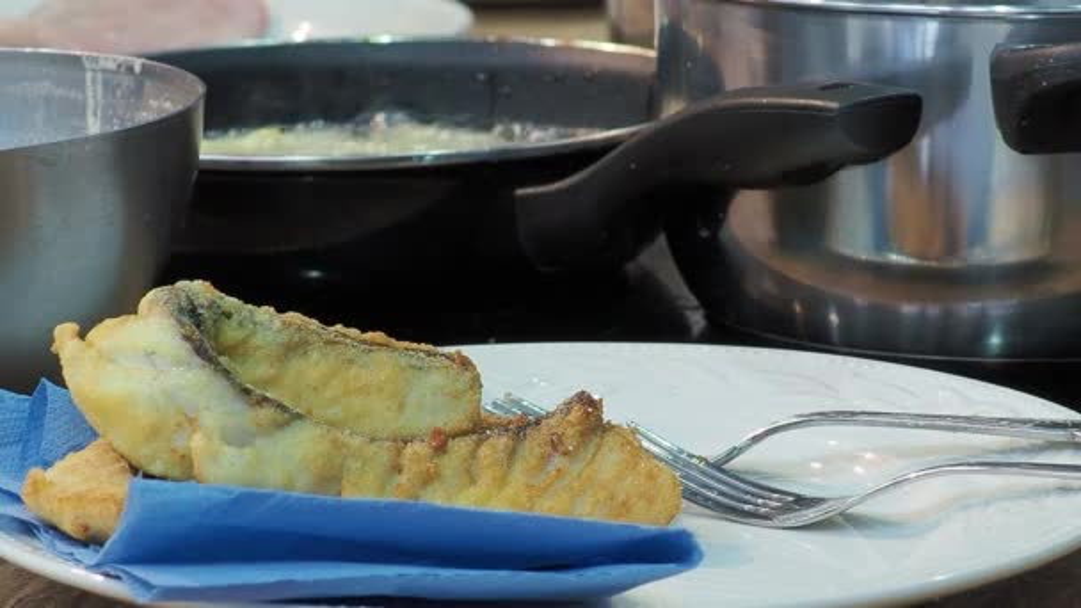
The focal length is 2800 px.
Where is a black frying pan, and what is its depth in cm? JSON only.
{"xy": [493, 184], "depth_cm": 123.9}
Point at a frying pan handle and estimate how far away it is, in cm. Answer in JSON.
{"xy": [712, 160], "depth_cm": 113.1}
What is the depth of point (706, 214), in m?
1.201
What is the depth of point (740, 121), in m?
1.095
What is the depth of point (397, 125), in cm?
152.1
